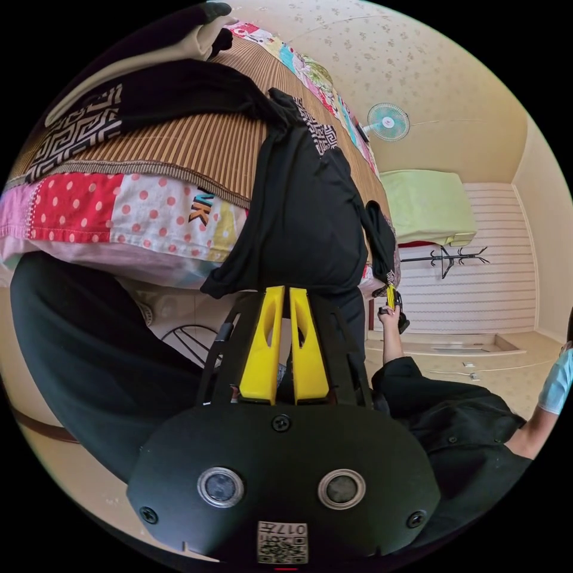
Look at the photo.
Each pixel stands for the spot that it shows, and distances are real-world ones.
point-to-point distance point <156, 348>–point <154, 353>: 1.7 centimeters
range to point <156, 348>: 20.8 centimeters
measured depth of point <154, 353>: 19.3 centimeters
